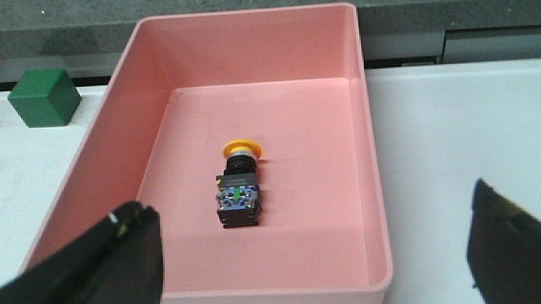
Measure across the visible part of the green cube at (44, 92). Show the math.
True span ≈ 6.5 cm
Opposite edges: (44, 70), (44, 126)
Apparent span = 126 - 70 = 56 px
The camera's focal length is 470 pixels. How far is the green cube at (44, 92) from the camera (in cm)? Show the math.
Depth = focal length * true span / apparent span = 470 * 6.5 / 56 = 54.6 cm
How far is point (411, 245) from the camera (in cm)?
40.6
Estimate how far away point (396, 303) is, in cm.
37.1
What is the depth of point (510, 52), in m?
0.573
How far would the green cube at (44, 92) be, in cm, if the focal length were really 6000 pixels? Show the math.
Depth = focal length * true span / apparent span = 6000 * 6.5 / 56 = 696.4 cm
